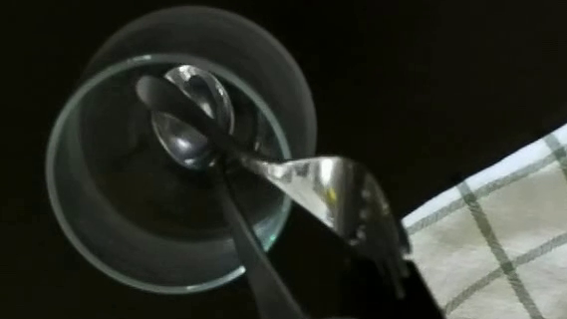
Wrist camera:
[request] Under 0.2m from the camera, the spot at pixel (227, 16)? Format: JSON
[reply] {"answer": false}
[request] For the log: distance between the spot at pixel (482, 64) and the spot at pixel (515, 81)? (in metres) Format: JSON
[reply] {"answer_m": 0.015}
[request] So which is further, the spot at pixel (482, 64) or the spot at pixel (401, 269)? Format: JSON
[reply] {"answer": "spot at pixel (482, 64)"}
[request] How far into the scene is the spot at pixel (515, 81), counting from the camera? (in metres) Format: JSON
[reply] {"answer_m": 0.308}
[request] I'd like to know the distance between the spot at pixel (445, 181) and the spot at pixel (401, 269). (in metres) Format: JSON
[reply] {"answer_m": 0.165}
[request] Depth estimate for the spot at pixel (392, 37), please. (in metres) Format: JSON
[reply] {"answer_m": 0.304}
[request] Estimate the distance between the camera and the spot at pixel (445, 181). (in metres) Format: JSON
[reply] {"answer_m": 0.319}
